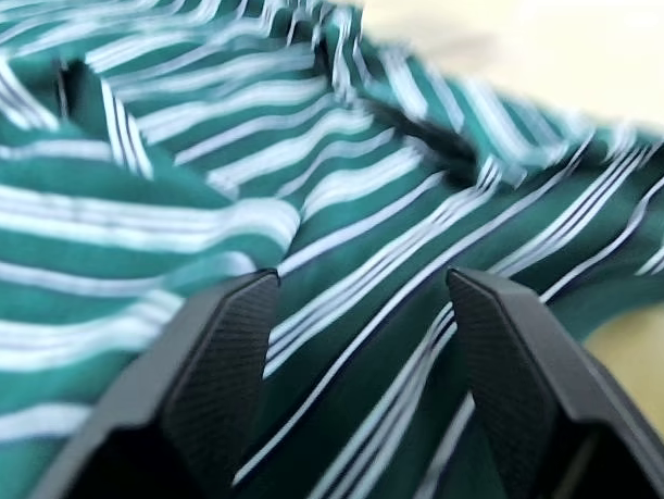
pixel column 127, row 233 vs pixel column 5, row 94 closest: Pixel column 127, row 233
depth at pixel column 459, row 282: 3.4 inches
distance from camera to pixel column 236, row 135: 6.5 inches
